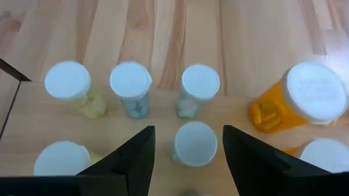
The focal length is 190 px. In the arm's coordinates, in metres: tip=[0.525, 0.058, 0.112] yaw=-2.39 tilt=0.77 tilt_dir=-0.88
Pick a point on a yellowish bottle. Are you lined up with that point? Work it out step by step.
Yellowish bottle: pixel (69, 84)
Where the gripper would land if lowered straight down: (192, 137)
Gap right in the image: about -0.076 m
Gap up in the image: about 0.031 m
Image right, in the arm's axes = (cos(yaw), sin(yaw)) = (cos(-2.39), sin(-2.39)) = (-0.731, -0.683)
Image up, in the arm's axes = (-sin(yaw), cos(yaw)) = (0.683, -0.731)
Move = gap right * image right + gap up * image up = -0.076 * (-0.731, -0.683) + 0.031 * (0.683, -0.731) = (0.077, 0.029) m
Goal = tip + move = (0.525, 0.058) + (0.077, 0.029) = (0.602, 0.087) m
Distance to move = sqrt(0.077^2 + 0.029^2) = 0.082 m
Lined up (within 0.02 m)? 0.082 >= 0.02, so no
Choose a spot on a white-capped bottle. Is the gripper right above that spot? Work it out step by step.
White-capped bottle: pixel (195, 143)
Where the gripper would land if lowered straight down: (192, 137)
Gap right in the image: about 0.003 m
Gap up in the image: about -0.003 m
Image right, in the arm's axes = (cos(yaw), sin(yaw)) = (cos(-2.39), sin(-2.39)) = (-0.731, -0.683)
Image up, in the arm's axes = (-sin(yaw), cos(yaw)) = (0.683, -0.731)
Move = gap right * image right + gap up * image up = 0.003 * (-0.731, -0.683) + (-0.003) * (0.683, -0.731) = (-0.004, 0.000) m
Goal = tip + move = (0.525, 0.058) + (-0.004, 0.000) = (0.521, 0.058) m
Distance to move = sqrt((-0.004)^2 + 0.000^2) = 0.004 m
Lined up (within 0.02 m)? 0.004 < 0.02, so yes
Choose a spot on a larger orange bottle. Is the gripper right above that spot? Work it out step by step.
Larger orange bottle: pixel (299, 98)
Where the gripper would land if lowered straight down: (192, 137)
Gap right in the image: about 0.073 m
Gap up in the image: about 0.028 m
Image right, in the arm's axes = (cos(yaw), sin(yaw)) = (cos(-2.39), sin(-2.39)) = (-0.731, -0.683)
Image up, in the arm's axes = (-sin(yaw), cos(yaw)) = (0.683, -0.731)
Move = gap right * image right + gap up * image up = 0.073 * (-0.731, -0.683) + 0.028 * (0.683, -0.731) = (-0.034, -0.070) m
Goal = tip + move = (0.525, 0.058) + (-0.034, -0.070) = (0.491, -0.012) m
Distance to move = sqrt((-0.034)^2 + (-0.070)^2) = 0.078 m
Lined up (within 0.02 m)? 0.078 >= 0.02, so no
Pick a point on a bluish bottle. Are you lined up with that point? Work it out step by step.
Bluish bottle: pixel (131, 84)
Where the gripper would land if lowered straight down: (192, 137)
Gap right in the image: about -0.039 m
Gap up in the image: about 0.033 m
Image right, in the arm's axes = (cos(yaw), sin(yaw)) = (cos(-2.39), sin(-2.39)) = (-0.731, -0.683)
Image up, in the arm's axes = (-sin(yaw), cos(yaw)) = (0.683, -0.731)
Move = gap right * image right + gap up * image up = -0.039 * (-0.731, -0.683) + 0.033 * (0.683, -0.731) = (0.051, 0.003) m
Goal = tip + move = (0.525, 0.058) + (0.051, 0.003) = (0.576, 0.061) m
Distance to move = sqrt(0.051^2 + 0.003^2) = 0.051 m
Lined up (within 0.02 m)? 0.051 >= 0.02, so no
